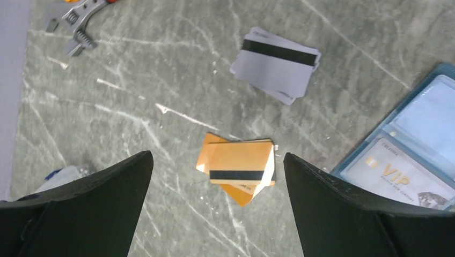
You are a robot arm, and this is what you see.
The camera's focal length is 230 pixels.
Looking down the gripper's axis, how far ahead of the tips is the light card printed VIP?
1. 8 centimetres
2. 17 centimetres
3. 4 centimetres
3
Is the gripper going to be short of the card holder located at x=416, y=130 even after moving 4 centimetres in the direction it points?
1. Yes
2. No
1
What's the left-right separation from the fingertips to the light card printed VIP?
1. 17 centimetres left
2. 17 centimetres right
2
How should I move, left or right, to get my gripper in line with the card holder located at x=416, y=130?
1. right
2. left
1
